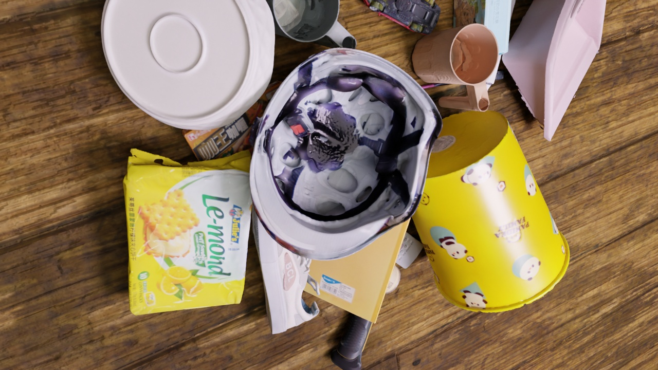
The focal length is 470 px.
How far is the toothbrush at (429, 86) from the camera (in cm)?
78.8
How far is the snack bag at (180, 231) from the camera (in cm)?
64.1
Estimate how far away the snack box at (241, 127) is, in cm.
65.6
